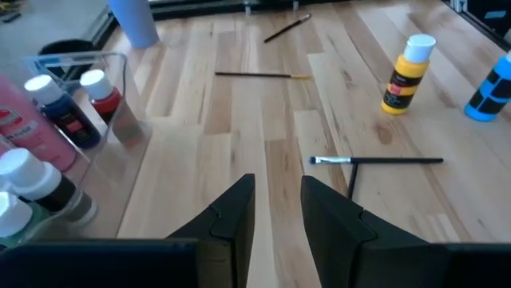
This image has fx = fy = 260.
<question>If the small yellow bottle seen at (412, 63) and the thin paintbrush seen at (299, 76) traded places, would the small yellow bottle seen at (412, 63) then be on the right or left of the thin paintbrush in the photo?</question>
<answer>Left.</answer>
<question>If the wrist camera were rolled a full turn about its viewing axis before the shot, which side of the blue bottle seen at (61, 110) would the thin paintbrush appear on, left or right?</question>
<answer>Right.</answer>
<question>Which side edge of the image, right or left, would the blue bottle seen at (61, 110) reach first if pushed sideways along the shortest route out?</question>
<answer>Left.</answer>
